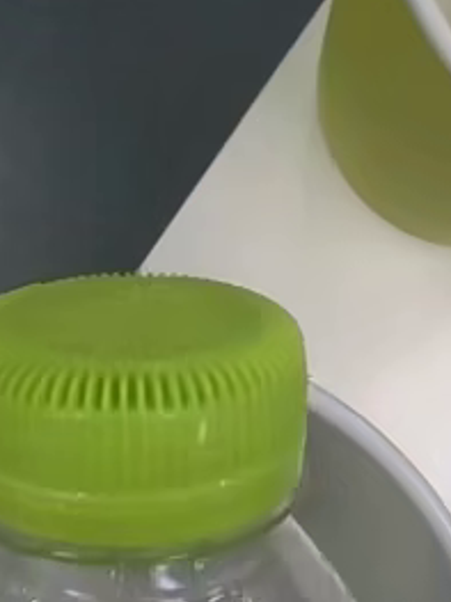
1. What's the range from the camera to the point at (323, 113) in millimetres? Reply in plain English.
Maybe 452 millimeters.
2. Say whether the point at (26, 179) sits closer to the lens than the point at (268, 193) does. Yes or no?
No
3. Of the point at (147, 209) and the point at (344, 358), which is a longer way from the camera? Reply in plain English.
It would be the point at (147, 209).
